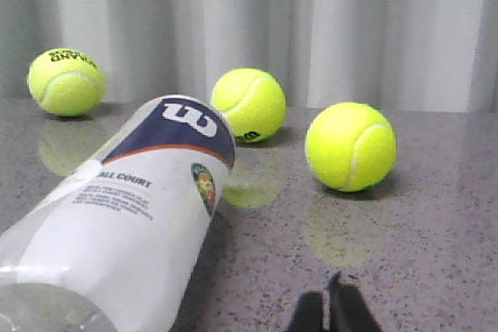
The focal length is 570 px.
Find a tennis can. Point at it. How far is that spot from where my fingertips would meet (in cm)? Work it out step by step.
Where the fingertips would meet: pixel (334, 331), depth ≈ 11.7 cm
Tennis can: pixel (108, 259), depth ≈ 20.5 cm
Ahead = object depth - fingertip depth = 20.5 - 11.7 = 8.8 cm
Right of the fingertips ≈ -7.8 cm
Down from the fingertips ≈ -0.2 cm
Distance = √(ahead² + right² + down²) = √(8.8² + (-7.8)² + (-0.2)²) = 11.8 cm
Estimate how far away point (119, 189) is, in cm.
24.1
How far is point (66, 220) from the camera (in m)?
0.21
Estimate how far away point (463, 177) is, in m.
0.47
